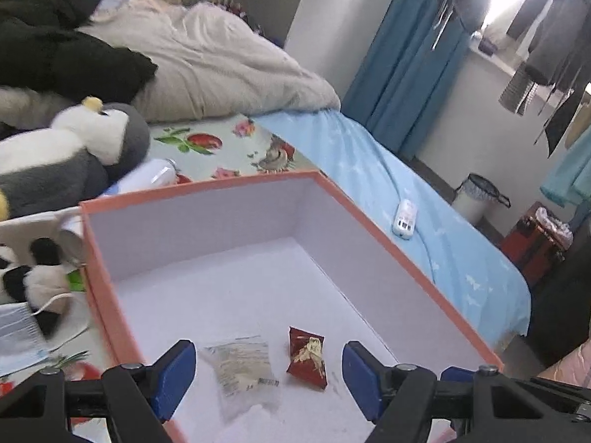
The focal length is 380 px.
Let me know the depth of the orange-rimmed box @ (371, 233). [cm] around 43.7 cm
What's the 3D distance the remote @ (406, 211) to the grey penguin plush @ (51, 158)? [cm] around 62.7 cm
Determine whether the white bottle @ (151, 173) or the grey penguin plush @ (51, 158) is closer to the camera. the grey penguin plush
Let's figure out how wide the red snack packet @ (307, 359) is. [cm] around 3.7 cm
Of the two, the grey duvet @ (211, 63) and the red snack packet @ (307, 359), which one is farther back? the grey duvet
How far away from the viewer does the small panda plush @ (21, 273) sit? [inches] around 12.7 in
